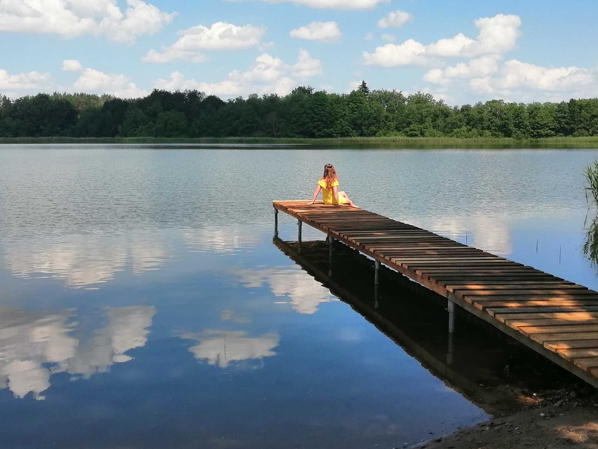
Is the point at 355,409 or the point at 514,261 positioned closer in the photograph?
the point at 355,409

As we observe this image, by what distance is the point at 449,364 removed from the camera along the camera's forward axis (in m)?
8.01

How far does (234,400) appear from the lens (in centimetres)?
688

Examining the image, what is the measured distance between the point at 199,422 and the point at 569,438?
9.74 ft

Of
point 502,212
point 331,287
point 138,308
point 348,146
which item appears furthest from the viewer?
point 348,146

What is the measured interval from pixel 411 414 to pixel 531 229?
40.3 feet

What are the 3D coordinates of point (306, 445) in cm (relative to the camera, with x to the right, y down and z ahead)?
(6, 175, 591)

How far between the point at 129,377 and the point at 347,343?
2661mm

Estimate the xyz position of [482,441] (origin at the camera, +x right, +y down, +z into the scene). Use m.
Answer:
(1.36, 1.61, 5.58)

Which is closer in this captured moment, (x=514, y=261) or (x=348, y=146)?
(x=514, y=261)

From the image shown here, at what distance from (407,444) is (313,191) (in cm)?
2125

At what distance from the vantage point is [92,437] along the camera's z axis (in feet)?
19.9

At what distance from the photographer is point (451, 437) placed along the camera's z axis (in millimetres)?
5912

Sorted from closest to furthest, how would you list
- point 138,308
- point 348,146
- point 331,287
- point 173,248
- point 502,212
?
1. point 138,308
2. point 331,287
3. point 173,248
4. point 502,212
5. point 348,146

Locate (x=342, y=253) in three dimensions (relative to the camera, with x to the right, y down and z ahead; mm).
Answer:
(885, 600, 15387)

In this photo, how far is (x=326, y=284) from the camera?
487 inches

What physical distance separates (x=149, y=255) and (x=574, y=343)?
9.61m

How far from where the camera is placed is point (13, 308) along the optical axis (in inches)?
407

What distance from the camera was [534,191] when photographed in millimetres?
26611

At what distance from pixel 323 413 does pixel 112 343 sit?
3.18 m

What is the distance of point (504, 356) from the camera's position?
320 inches

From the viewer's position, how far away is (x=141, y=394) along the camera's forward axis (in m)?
7.02

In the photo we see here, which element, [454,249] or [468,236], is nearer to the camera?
[454,249]
